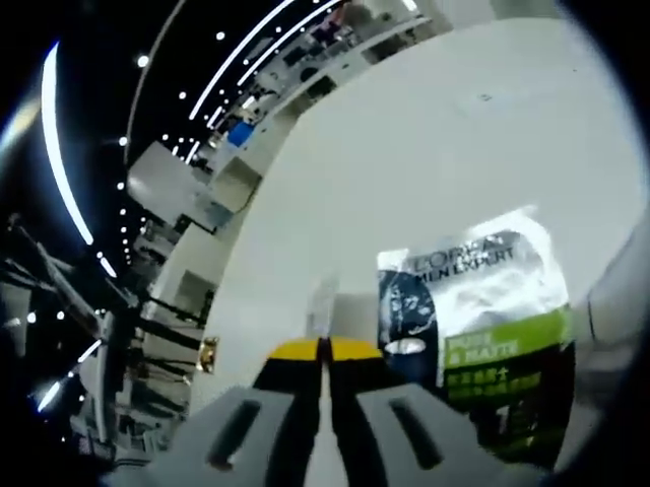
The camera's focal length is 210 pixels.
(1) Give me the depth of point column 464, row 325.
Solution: 8.4 cm
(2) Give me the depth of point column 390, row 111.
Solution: 25.9 cm
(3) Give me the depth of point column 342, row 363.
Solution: 8.0 cm
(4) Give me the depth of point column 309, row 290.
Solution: 18.5 cm
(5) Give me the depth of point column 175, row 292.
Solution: 133.6 cm
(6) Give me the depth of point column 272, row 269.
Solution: 24.7 cm
